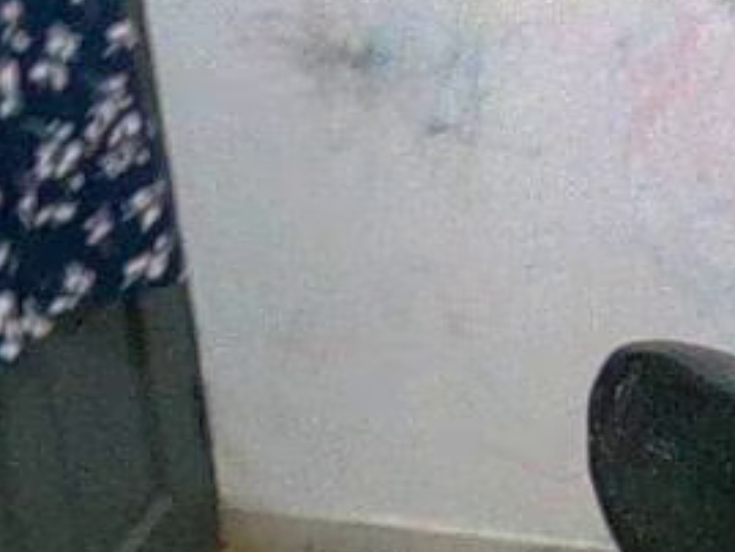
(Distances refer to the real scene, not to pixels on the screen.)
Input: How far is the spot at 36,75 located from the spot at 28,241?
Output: I'd say 169 mm.
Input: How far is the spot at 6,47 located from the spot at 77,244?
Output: I'd say 224 mm.
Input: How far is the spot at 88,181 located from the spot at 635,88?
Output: I'd say 595 mm.
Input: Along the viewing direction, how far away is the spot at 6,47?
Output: Approximately 1028 mm.
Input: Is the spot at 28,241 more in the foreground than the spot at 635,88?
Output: Yep.
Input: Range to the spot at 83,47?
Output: About 1128 mm.
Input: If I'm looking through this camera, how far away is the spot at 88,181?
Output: Looks like 1148 mm.
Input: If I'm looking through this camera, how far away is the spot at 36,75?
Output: I'd estimate 1082 mm.
